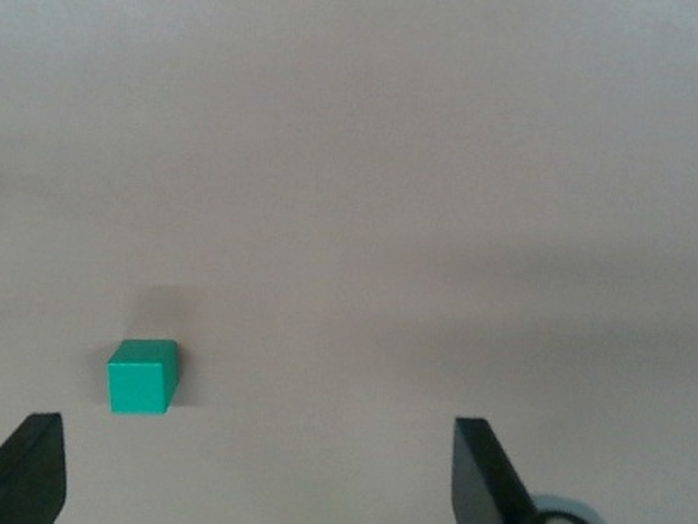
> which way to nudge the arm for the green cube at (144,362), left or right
left
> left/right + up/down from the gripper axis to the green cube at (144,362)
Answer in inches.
left by 5.0, down by 5.2
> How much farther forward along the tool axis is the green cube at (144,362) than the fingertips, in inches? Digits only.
15.5
